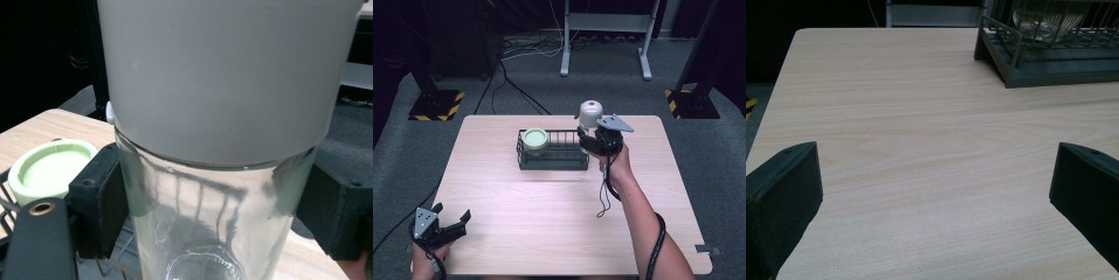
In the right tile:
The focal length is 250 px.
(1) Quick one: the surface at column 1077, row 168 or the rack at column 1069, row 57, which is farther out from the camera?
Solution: the rack at column 1069, row 57
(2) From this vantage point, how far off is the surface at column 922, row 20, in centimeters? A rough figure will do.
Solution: 199 centimeters
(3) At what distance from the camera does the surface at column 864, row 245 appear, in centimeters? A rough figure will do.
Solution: 14 centimeters
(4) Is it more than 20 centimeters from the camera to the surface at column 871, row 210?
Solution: no
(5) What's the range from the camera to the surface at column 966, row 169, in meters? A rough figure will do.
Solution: 0.19 meters
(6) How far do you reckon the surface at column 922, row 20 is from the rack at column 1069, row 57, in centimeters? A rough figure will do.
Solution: 187 centimeters
